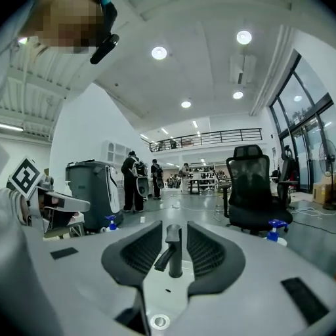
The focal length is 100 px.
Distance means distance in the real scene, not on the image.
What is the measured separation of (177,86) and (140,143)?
11.678 ft

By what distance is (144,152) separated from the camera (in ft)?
13.99

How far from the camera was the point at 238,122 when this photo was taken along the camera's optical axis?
16.374 feet

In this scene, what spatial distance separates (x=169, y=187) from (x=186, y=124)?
15.144 ft

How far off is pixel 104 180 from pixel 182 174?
3770mm

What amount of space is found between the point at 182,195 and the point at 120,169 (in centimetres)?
277.2

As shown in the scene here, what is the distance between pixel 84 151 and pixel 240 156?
2999 millimetres

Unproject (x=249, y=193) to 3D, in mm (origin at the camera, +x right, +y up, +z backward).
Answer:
(859, -260, -838)

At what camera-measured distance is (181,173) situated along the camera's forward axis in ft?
15.55

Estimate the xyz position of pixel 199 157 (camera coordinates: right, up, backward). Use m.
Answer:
(2.006, 0.696, -6.087)

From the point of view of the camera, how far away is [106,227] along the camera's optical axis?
117.0 centimetres

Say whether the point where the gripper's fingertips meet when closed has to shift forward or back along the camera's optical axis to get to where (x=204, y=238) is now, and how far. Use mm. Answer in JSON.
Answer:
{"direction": "back", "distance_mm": 33}

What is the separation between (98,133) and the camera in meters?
2.37

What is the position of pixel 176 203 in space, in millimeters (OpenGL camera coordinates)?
(245, -1100, -2935)

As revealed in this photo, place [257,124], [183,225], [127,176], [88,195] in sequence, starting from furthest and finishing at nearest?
[257,124] > [127,176] > [183,225] > [88,195]

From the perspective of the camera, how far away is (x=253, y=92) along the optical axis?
11.552ft

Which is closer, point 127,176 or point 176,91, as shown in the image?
point 127,176

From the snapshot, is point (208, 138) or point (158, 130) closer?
point (208, 138)

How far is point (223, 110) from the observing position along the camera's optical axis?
5154 millimetres

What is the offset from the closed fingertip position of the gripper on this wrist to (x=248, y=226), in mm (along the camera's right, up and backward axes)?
(547, -341, -390)

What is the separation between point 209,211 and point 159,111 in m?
6.40

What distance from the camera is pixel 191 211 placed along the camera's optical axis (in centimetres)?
214.3

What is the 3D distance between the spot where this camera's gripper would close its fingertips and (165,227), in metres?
1.64

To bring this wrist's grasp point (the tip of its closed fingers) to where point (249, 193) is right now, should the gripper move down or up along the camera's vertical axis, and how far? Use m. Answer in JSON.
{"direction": "down", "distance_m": 0.208}

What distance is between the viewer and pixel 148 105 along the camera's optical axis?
5.70 meters

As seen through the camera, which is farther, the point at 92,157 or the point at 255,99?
the point at 255,99

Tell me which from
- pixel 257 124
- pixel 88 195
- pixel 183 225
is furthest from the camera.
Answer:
pixel 257 124
